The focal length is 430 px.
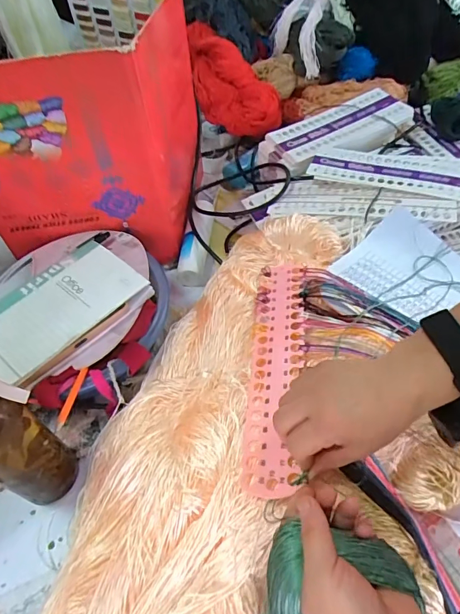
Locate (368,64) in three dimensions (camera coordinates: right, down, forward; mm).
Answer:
(279, -487, 859)

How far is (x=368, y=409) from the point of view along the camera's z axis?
31.2cm

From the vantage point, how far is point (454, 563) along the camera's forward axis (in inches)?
16.19

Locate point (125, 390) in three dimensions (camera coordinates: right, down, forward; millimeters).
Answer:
(-132, 106, 540)

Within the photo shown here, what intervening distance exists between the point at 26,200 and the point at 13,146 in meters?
0.082

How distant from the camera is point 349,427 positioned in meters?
0.311

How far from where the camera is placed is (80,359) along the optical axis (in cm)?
48.0

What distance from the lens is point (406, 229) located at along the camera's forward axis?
587mm

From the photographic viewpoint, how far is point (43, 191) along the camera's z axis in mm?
568

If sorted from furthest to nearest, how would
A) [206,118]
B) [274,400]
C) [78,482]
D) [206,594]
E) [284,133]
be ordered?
1. [206,118]
2. [284,133]
3. [78,482]
4. [274,400]
5. [206,594]

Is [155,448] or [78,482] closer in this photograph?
[155,448]

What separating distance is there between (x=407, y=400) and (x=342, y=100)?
707 millimetres

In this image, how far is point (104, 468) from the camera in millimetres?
437

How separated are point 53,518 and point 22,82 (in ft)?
1.531

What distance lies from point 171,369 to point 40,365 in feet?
0.463

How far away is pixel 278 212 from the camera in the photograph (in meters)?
0.647

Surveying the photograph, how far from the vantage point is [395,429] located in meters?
0.319

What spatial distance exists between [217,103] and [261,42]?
0.261 m

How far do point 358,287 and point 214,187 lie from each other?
1.322 ft

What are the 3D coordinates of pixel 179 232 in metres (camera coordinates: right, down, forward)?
(-0.081, -0.120, 0.681)

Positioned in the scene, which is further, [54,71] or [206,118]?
[206,118]

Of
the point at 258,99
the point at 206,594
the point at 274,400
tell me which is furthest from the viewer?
the point at 258,99

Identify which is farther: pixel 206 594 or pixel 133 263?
pixel 133 263
